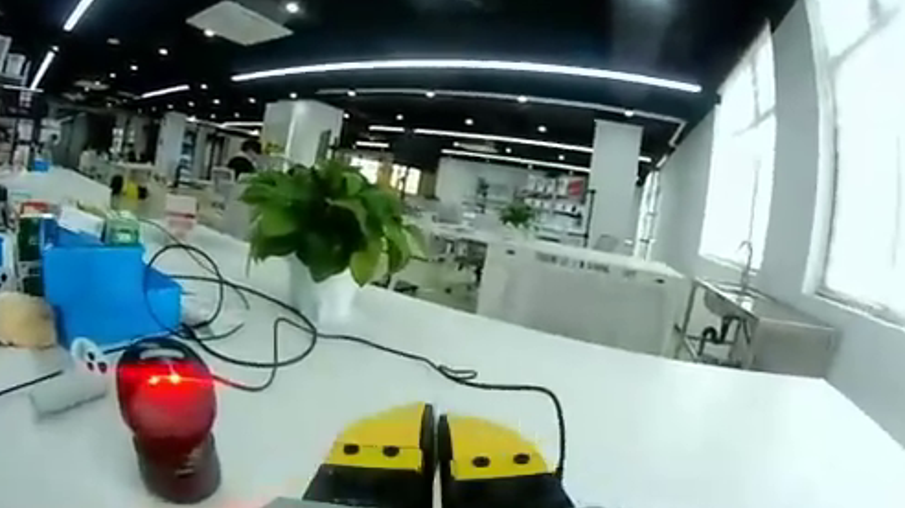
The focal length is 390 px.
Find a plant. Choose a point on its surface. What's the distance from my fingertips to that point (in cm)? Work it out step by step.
Where the fingertips would meet: pixel (485, 380), depth ≈ 12.8 cm
Plant: pixel (319, 214), depth ≈ 63.7 cm
Forward = object depth - fingertip depth = 63.7 - 12.8 = 50.9 cm
Right of the fingertips ≈ -23.9 cm
Down from the fingertips ≈ -6.8 cm
Distance = √(forward² + right² + down²) = √(50.9² + (-23.9)² + (-6.8)²) = 56.6 cm
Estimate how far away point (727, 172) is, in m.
2.975
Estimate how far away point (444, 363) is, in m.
0.630
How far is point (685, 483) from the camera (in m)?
0.322
